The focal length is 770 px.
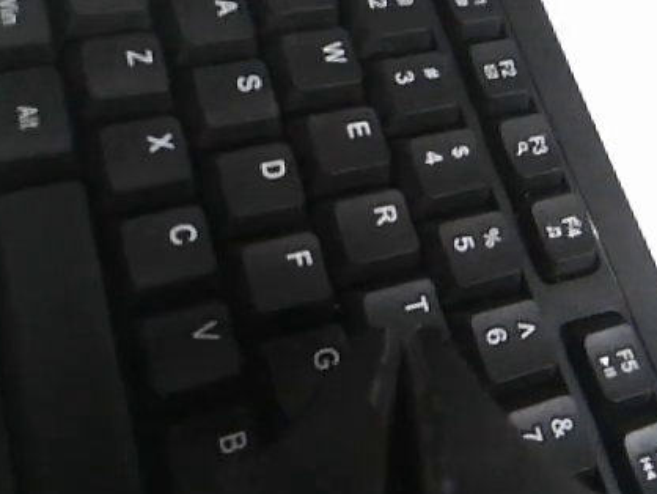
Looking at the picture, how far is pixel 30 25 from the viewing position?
0.150 m

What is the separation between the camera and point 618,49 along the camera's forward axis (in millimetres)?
199

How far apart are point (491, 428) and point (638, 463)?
69mm

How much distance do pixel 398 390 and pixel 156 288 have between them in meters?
0.055

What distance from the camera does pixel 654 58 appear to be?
0.658 ft

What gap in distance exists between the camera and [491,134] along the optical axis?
0.158 meters

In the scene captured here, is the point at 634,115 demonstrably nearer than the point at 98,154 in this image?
No

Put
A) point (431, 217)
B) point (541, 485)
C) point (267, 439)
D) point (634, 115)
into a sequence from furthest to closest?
point (634, 115)
point (431, 217)
point (267, 439)
point (541, 485)

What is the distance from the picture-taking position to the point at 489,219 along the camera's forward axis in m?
0.150

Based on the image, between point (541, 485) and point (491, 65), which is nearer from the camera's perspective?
point (541, 485)

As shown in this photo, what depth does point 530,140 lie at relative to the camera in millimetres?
157

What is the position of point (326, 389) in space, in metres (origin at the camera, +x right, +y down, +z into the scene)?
(0.000, 0.017, 0.095)

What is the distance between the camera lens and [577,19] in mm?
199

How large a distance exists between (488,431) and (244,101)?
8.9cm

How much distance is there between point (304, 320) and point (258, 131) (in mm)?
38

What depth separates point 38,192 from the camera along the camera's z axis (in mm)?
140

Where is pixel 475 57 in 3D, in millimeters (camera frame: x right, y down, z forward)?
(31, -40, 161)

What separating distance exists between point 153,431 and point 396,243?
53 mm

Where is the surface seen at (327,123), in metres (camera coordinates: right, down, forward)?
(0.000, -0.024, 0.151)

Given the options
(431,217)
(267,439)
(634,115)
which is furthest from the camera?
(634,115)

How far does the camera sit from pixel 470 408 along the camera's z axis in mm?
89

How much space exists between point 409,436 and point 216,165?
0.068m
